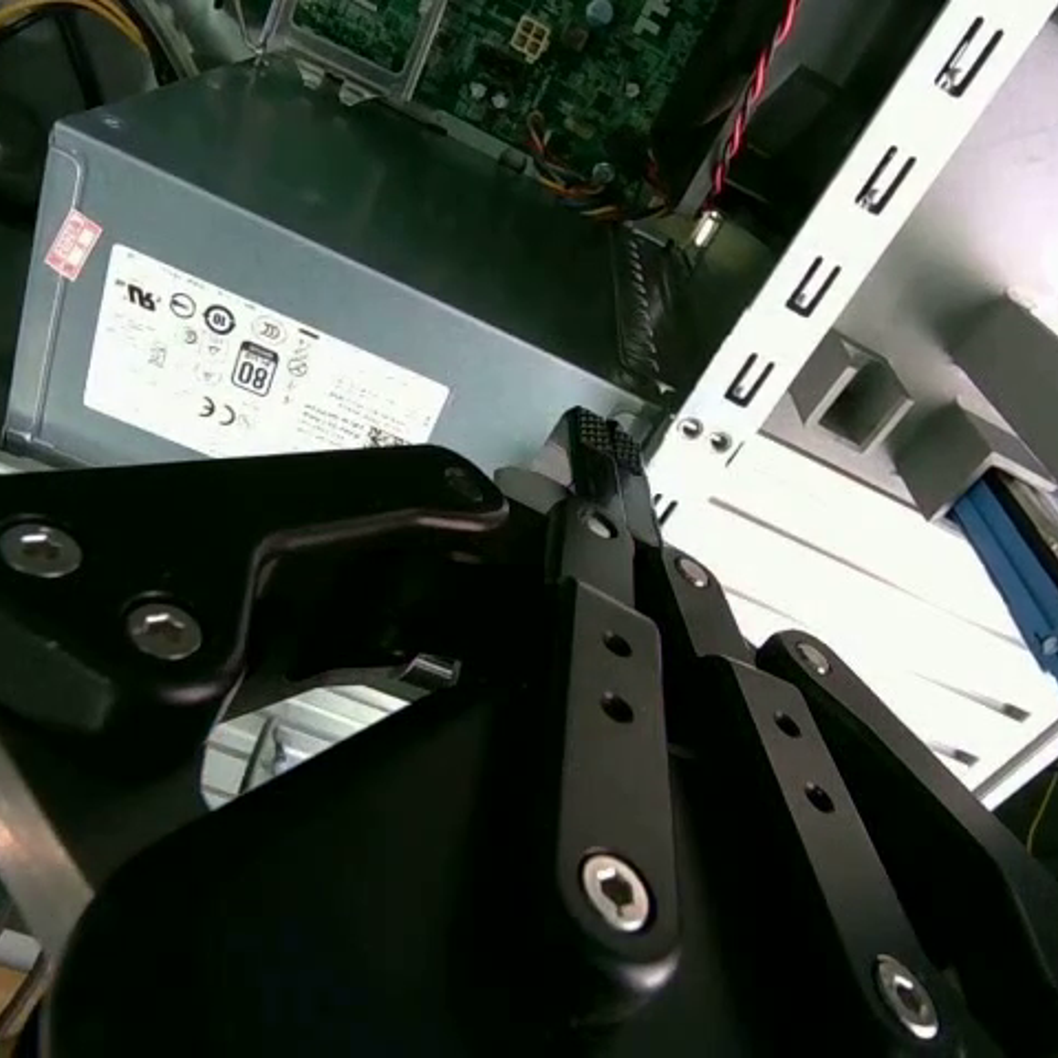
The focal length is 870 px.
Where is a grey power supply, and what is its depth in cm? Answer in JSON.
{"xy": [276, 265], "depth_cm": 18.5}
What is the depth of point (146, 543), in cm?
7.9
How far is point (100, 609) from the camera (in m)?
0.070
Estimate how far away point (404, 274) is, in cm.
19.1
